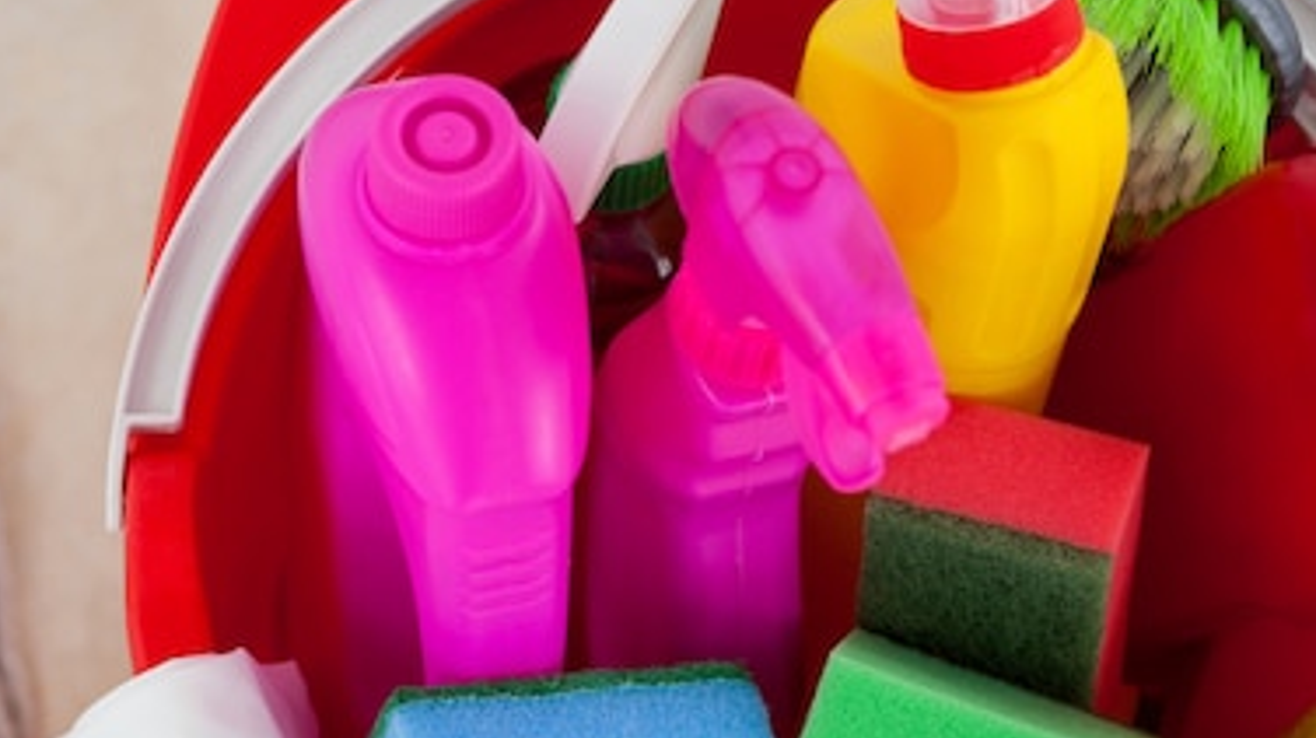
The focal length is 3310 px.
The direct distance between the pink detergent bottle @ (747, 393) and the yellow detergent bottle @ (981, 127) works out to 9.2cm.
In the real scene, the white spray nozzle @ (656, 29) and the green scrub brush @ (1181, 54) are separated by 13.7cm, point to point.
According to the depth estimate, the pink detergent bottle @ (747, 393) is 85.6cm from the camera.
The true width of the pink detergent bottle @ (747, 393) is 8.2cm.
